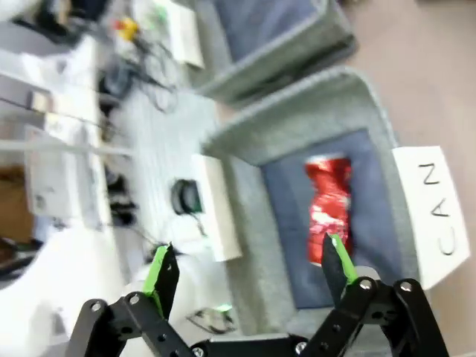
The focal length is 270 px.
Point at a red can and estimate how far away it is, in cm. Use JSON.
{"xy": [328, 171], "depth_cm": 28.2}
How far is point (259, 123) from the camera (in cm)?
33.0
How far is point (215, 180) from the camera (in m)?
0.34
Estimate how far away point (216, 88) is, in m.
0.34
